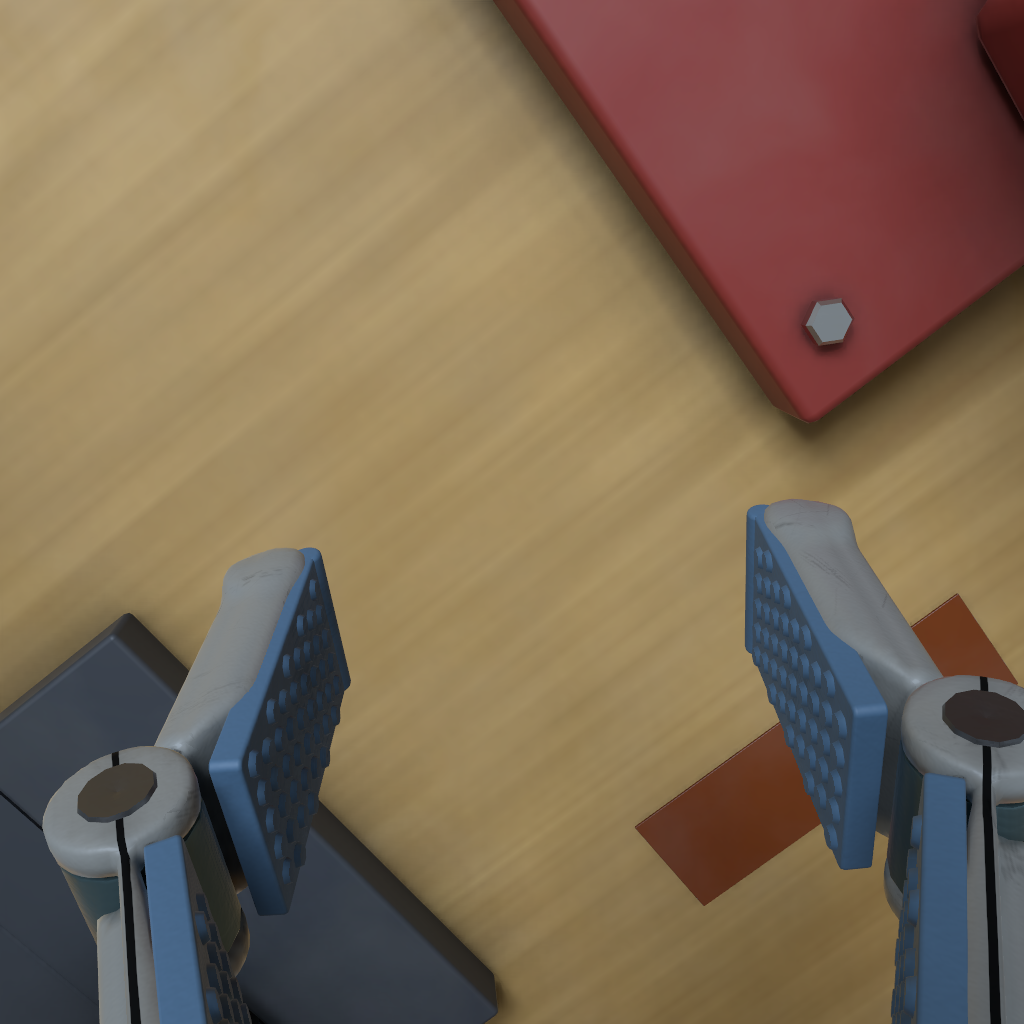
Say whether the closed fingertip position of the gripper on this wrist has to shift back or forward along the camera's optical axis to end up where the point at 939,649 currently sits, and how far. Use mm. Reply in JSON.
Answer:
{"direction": "forward", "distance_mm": 210}

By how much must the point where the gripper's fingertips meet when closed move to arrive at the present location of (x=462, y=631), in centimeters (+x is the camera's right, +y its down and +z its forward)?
(-2.1, 2.2, 19.1)

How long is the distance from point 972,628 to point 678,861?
133mm

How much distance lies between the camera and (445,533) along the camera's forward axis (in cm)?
31.6

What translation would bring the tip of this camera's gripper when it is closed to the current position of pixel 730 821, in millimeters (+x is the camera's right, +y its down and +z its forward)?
(75, 94, 221)

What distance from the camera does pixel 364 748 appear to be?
1.098ft

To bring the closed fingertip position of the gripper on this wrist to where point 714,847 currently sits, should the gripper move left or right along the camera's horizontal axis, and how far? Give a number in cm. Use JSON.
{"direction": "right", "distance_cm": 7.0}

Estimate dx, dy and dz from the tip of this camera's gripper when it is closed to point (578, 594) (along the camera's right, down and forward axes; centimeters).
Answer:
(1.8, 1.0, 19.2)

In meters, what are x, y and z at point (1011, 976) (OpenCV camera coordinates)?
(0.041, 0.038, 0.080)

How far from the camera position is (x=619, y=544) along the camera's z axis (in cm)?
32.3

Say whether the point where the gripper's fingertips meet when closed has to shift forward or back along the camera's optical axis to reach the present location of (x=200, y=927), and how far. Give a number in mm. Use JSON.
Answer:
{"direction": "back", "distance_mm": 48}

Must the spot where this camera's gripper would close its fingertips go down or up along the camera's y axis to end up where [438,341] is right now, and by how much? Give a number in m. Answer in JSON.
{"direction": "up", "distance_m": 0.070}

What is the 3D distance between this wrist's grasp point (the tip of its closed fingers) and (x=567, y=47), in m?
0.180

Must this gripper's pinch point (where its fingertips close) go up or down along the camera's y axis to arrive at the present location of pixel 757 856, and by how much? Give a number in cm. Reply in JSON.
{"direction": "down", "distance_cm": 10.9}

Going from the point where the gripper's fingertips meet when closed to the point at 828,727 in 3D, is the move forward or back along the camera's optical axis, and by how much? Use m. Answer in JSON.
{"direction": "back", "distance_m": 0.025}

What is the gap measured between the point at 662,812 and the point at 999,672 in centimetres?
13.0

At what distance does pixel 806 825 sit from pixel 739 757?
4.0 centimetres

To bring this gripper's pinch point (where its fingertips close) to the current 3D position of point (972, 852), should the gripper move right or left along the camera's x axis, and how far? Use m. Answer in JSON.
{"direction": "right", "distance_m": 0.035}

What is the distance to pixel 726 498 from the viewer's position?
1.058ft

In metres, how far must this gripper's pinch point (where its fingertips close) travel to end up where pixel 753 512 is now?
0.034
